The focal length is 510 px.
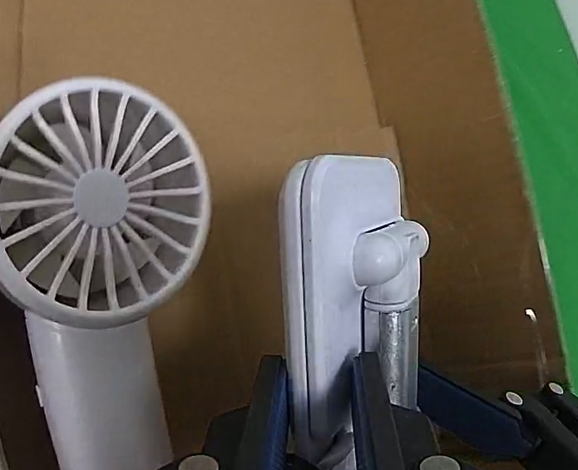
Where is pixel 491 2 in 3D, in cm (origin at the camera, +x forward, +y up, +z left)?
(42.9, 22.3, -19.1)

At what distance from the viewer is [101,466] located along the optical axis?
0.404ft

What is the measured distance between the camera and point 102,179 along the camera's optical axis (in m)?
0.115

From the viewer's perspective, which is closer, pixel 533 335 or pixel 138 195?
pixel 138 195

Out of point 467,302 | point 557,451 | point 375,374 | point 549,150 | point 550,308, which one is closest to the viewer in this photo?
point 375,374

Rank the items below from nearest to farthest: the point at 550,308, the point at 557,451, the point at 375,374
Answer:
1. the point at 375,374
2. the point at 557,451
3. the point at 550,308

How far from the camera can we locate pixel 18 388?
14.6cm

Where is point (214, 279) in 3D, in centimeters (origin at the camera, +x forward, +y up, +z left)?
(19.7, -1.7, 2.9)

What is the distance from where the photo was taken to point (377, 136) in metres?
0.267

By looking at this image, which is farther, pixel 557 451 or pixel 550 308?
pixel 550 308

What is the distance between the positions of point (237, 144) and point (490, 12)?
13.26 inches

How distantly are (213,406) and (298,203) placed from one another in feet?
0.338

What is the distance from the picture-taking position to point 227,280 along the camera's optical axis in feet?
0.658

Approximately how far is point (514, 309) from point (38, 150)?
0.655 feet

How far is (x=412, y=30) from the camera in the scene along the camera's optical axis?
0.249 metres

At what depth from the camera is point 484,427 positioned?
0.148 metres

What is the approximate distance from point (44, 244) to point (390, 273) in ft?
0.265

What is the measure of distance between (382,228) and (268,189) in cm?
10.0

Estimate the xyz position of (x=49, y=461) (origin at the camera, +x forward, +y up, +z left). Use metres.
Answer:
(0.146, -0.074, 0.081)

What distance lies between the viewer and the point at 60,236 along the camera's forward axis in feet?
0.356

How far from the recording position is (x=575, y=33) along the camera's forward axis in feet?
1.891

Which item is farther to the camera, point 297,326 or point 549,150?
point 549,150

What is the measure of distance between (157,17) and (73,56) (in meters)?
0.044
